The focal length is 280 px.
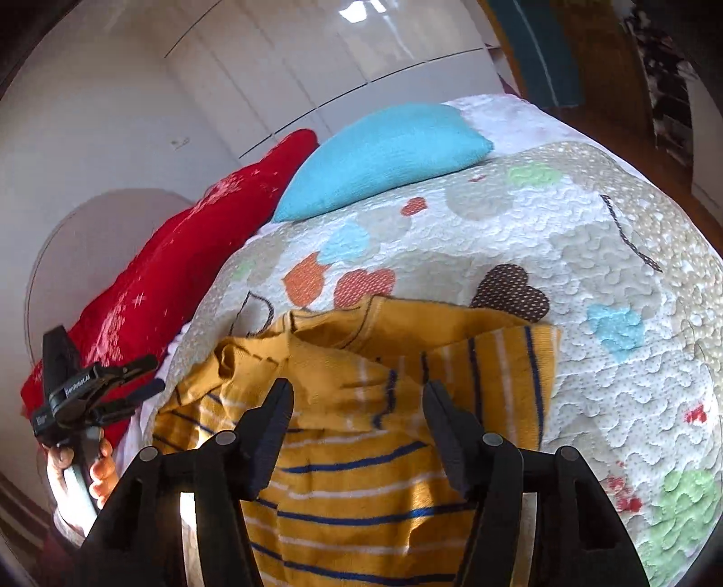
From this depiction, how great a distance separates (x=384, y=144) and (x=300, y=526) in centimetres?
50.9

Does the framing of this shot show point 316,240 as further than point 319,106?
No

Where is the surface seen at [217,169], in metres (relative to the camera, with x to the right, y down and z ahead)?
(-1.103, -1.127, 1.791)

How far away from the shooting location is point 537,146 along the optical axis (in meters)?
0.360

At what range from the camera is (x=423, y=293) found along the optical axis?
279 millimetres

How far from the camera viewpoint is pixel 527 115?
1.607 feet

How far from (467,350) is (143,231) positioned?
1.730 metres

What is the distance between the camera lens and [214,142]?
1757 mm

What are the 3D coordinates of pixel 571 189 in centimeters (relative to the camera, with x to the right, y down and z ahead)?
(26.2, -14.9, 24.0)

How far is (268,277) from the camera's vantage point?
1.586 feet

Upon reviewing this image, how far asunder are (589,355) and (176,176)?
2.134m

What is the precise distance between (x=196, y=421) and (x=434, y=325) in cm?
29.7

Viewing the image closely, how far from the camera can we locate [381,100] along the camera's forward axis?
1470mm

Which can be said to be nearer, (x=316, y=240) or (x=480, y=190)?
(x=480, y=190)

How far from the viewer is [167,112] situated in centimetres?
131.1

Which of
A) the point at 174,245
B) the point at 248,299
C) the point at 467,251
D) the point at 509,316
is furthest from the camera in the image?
the point at 174,245

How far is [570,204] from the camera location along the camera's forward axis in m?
0.232

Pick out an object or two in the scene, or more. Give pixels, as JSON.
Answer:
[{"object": "sweater", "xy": [362, 474]}]
